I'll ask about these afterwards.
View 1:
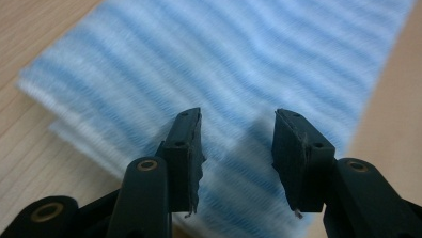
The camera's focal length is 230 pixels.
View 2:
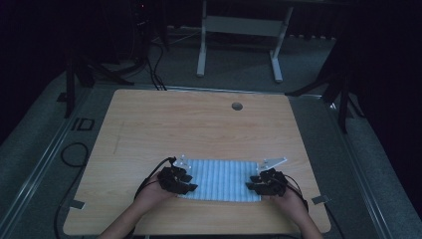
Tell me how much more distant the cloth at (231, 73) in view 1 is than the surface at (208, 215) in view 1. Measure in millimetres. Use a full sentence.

Subtracting the depth of the surface at (208, 215) in view 1 from that of the cloth at (231, 73) in view 1 gives 36 mm.

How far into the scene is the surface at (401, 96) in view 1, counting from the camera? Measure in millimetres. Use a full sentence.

The estimated depth of the surface at (401, 96) in view 1 from the camera is 158 mm.

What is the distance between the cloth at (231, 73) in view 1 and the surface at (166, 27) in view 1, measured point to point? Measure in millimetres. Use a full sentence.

Measured point to point, the cloth at (231, 73) in view 1 and the surface at (166, 27) in view 1 are 46 mm apart.

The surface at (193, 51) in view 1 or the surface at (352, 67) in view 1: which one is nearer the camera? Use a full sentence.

Of the surface at (352, 67) in view 1 and the surface at (193, 51) in view 1, the one nearer the lens is the surface at (193, 51) in view 1.

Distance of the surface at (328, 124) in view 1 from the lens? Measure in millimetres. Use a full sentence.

From the lens, the surface at (328, 124) in view 1 is about 130 mm away.

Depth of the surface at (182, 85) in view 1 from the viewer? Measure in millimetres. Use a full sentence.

The z-distance from the camera to the surface at (182, 85) in view 1 is 120 mm.

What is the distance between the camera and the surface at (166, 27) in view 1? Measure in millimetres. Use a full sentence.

From the look of it, the surface at (166, 27) in view 1 is 134 mm from the camera.

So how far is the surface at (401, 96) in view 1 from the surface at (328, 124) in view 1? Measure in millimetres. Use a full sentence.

The direct distance between the surface at (401, 96) in view 1 and the surface at (328, 124) in view 1 works out to 75 mm.

